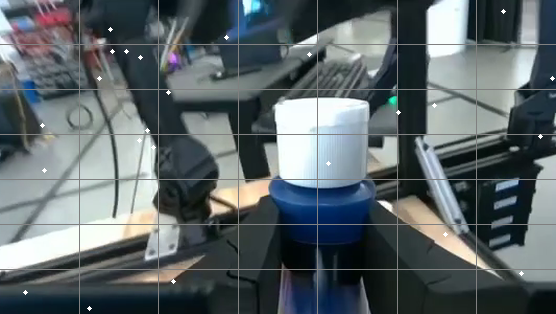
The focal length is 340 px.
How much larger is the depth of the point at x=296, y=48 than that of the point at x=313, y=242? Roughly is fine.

~989 mm

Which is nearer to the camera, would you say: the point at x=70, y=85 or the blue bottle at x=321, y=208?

The blue bottle at x=321, y=208

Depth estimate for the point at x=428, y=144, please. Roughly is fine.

~510 mm

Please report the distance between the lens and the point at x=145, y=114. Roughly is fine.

~457 mm

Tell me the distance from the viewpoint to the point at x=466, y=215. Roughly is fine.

~597 mm

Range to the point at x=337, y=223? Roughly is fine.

~90 mm

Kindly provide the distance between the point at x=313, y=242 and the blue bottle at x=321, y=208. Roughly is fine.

~10 mm

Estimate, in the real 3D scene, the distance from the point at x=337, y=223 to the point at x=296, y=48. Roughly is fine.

~1056 mm

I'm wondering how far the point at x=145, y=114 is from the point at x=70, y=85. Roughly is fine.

~5904 mm

